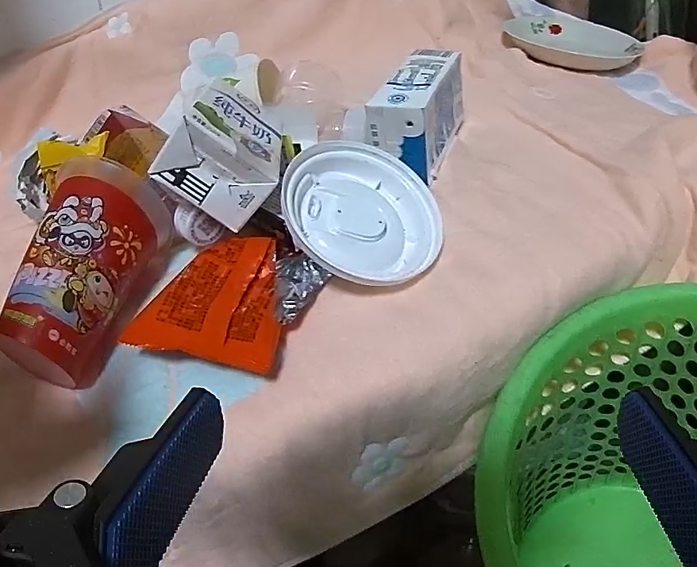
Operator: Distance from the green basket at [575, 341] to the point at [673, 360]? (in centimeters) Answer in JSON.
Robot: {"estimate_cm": 11}
